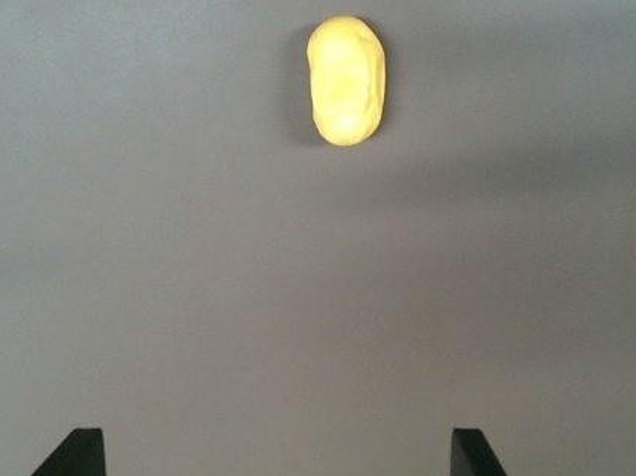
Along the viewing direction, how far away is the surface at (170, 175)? Approx. 492 mm
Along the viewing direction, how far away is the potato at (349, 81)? Approx. 417 mm
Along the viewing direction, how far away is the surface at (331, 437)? Approx. 581 mm
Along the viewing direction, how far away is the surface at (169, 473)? Approx. 599 mm
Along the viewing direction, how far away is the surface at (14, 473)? Approx. 603 mm
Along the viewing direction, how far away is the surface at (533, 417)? Approx. 570 mm
